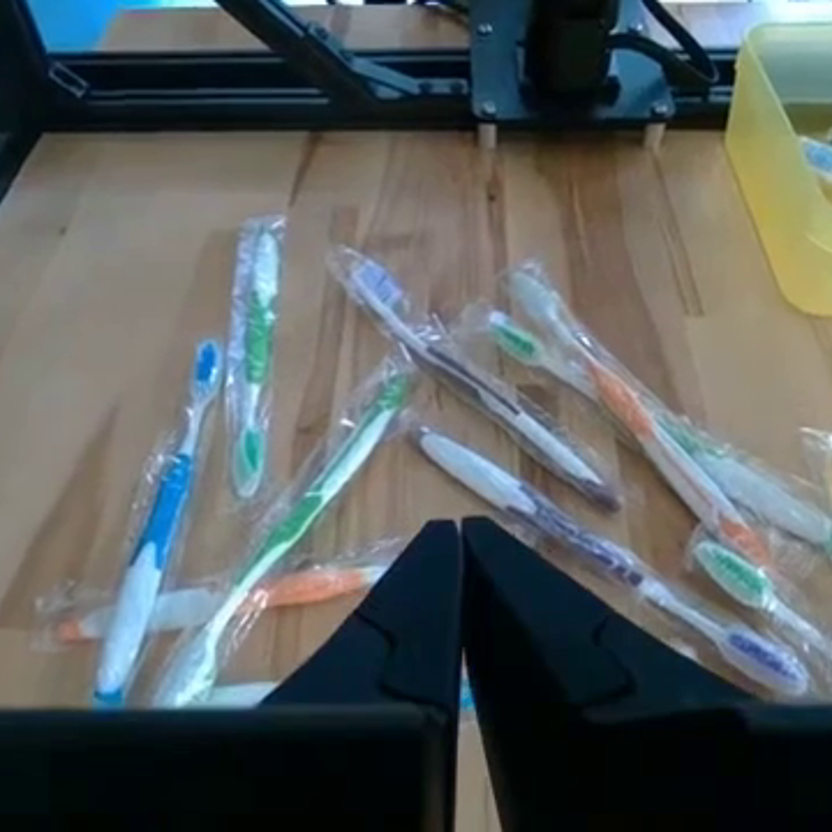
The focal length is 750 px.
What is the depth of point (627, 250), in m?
0.416
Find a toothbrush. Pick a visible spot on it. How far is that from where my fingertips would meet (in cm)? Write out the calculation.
Where the fingertips would meet: pixel (473, 542), depth ~ 10.9 cm
Toothbrush: pixel (761, 657), depth ~ 26.4 cm
Ahead = object depth - fingertip depth = 26.4 - 10.9 = 15.5 cm
Right of the fingertips ~ 11.7 cm
Down from the fingertips ~ 6.8 cm
Straight-line distance = sqrt(ahead**2 + right**2 + down**2) = sqrt(15.5**2 + 11.7**2 + 6.8**2) = 20.6 cm
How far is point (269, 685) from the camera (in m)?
0.269
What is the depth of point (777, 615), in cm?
27.7
